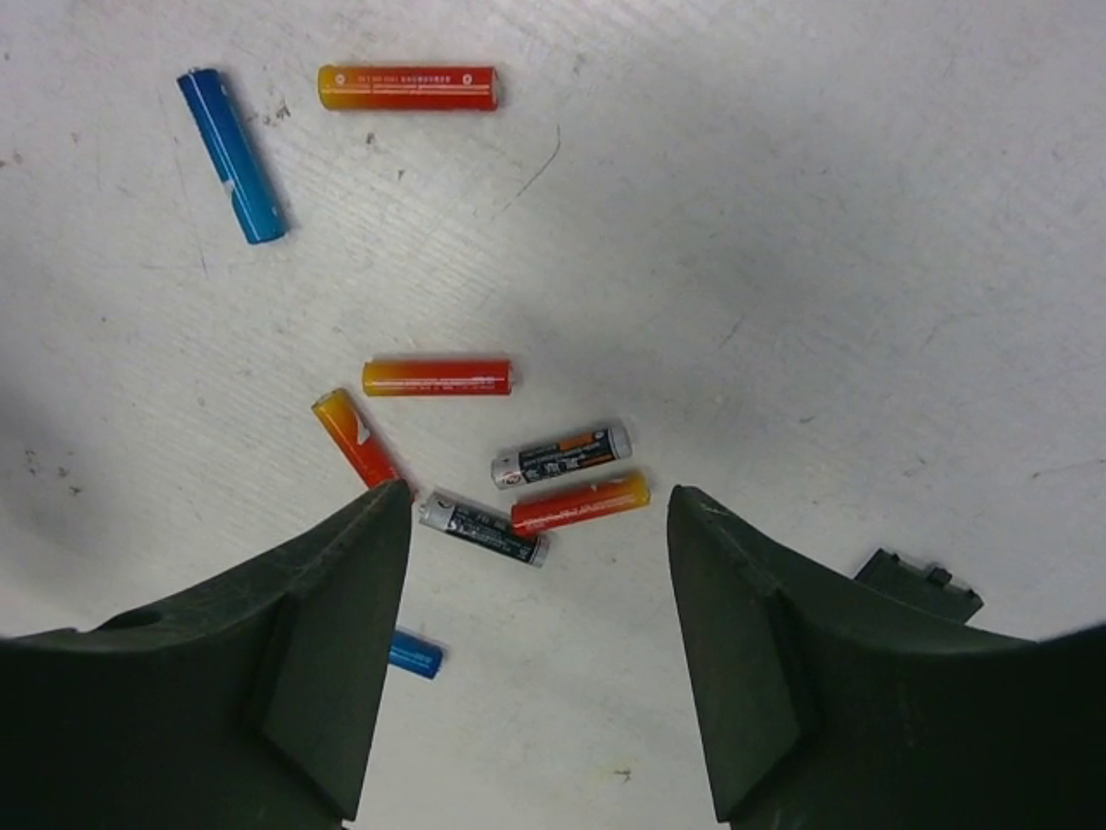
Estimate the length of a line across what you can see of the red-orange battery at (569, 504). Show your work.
Actual size ≈ 4.4 cm
Endpoints: (511, 518), (649, 485)
Size in pixels = sqrt((649 - 511)^2 + (518 - 485)^2) = 142 px
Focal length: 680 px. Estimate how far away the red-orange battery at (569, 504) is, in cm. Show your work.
Depth = focal length * actual size / size in pixels = 680 * 4.4 / 142 = 21.1 cm
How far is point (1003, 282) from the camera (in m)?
0.18
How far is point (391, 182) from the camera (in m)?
0.18
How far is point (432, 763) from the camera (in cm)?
28.0
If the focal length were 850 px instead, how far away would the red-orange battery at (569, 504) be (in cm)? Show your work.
Depth = focal length * actual size / size in pixels = 850 * 4.4 / 142 = 26.3 cm
